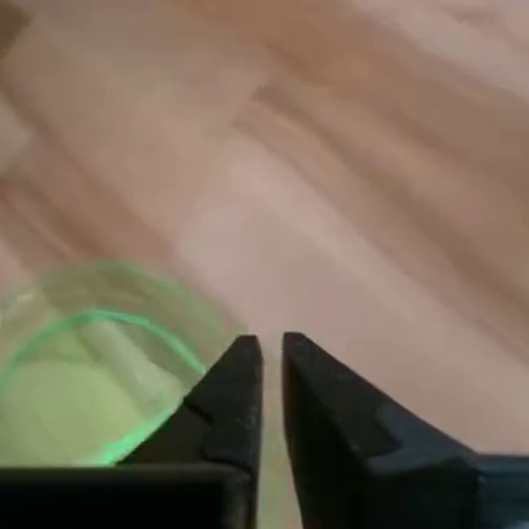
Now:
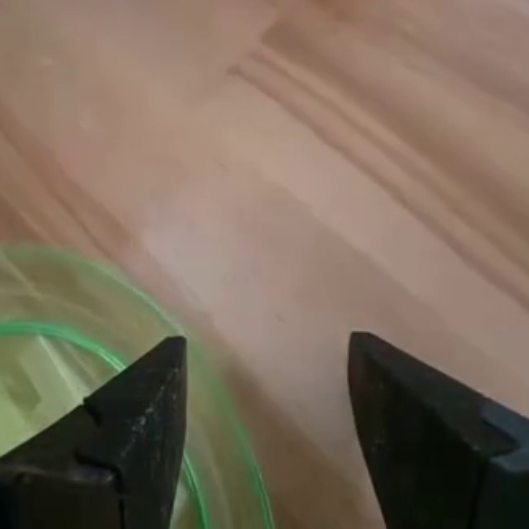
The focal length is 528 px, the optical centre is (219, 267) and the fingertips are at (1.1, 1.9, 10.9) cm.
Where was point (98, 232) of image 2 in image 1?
[147, 246]
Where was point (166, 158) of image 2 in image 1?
[190, 188]
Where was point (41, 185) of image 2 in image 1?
[104, 212]
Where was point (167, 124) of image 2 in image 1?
[189, 161]
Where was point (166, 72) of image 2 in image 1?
[185, 121]
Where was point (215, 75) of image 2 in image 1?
[220, 122]
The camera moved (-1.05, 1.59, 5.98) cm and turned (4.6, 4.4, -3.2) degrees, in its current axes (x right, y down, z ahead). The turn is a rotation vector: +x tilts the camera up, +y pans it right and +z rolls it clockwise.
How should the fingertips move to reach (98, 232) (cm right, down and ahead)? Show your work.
Same point in image 1: (147, 246)
Lens distortion: small
With the camera's turn undone = (147, 246) rotated by (-4.6, -4.4, 3.2) degrees = (105, 283)
Shift in y = 283 − 232 = 51 px
Pixels from centre = 283 − 267 = 16 px
Depth = (focal length × move down − pixels from centre × move ahead) / shift = (528 × 1.59 − 16 × 5.98) / 51 = (839.52 − 95.68) / 51 = 743.84 / 51 = 14.6 cm
Right of the camera = (x − centre x) × depth / focal length = (98 − 219) × 14.6 / 528 = -3.3 cm
Down from the camera = (y − centre y) × depth / focal length = (232 − 267) × 14.6 / 528 = -1.0 cm
From the fingertips = (right, down, depth) − fingertips = (-3.3, -1.0, 14.6) − (1.1, 1.9, 10.9) = (-4.4, -2.9, 3.7) cm
If I closed now, would that point be between the fingertips? no
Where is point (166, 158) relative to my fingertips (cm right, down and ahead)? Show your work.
Same point in image 1: (190, 188)
Lens distortion: small
With the camera's turn undone = (190, 188) rotated by (-4.6, -4.4, 3.2) degrees = (153, 228)
Shift in y = 228 − 158 = 70 px
Pixels from centre = 228 − 267 = -39 px
Depth = (focal length × move down − pixels from centre × move ahead) / shift = (528 × 1.59 − (-39) × 5.98) / 70 = (839.52 − (-233.22)) / 70 = 1072.74 / 70 = 15.3 cm
Right of the camera = (x − centre x) × depth / focal length = (166 − 219) × 15.3 / 528 = -1.5 cm
Down from the camera = (y − centre y) × depth / focal length = (158 − 267) × 15.3 / 528 = -3.2 cm
From the fingertips = (right, down, depth) − fingertips = (-1.5, -3.2, 15.3) − (1.1, 1.9, 10.9) = (-2.6, -5.1, 4.4) cm
If I closed now, would that point be between the fingertips? no
